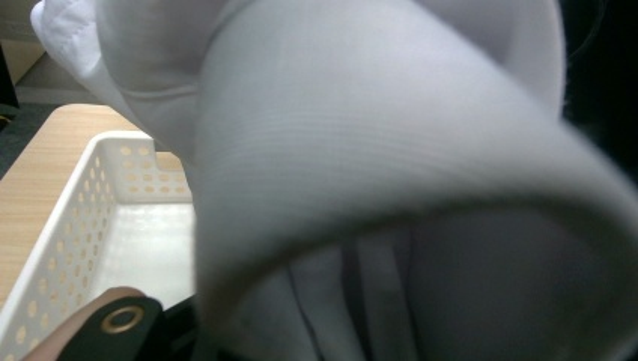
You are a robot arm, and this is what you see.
[request] What is the distance between the camera and the white basket at (89, 218)?
[reply] 24.9 cm
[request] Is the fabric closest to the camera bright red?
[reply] No, it is white or grey.
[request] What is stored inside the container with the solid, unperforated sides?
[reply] Its sides are perforated with holes.
[request] What's the range from the camera to the surface at (95, 130)?
[reply] 38.2 cm
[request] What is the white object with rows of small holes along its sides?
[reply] It is a plastic basket.
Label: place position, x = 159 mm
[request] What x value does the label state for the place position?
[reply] The stated x value is 159 mm.
